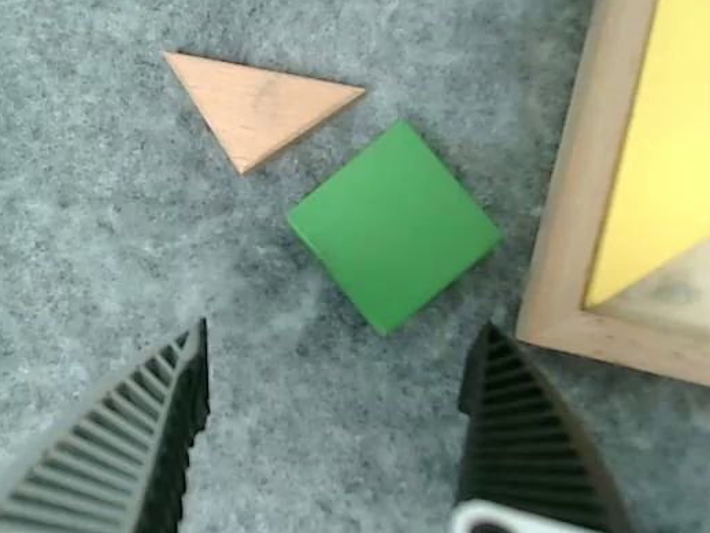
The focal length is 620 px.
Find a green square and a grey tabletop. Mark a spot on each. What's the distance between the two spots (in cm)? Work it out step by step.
Green square: at (395, 225), depth: about 14.0 cm
Grey tabletop: at (3, 244), depth: about 15.9 cm
Gap across the image: about 9.7 cm
Depth gap = 15.9 - 14.0 = 1.9 cm
Total distance = sqrt(gap across the image^2 + depth gap^2) = sqrt(9.7^2 + 1.9^2) = 9.9 cm
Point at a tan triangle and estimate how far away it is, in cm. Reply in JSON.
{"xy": [259, 106], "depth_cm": 14.6}
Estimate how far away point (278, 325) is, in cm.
15.2
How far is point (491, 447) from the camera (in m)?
0.093
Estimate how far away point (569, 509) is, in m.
0.081
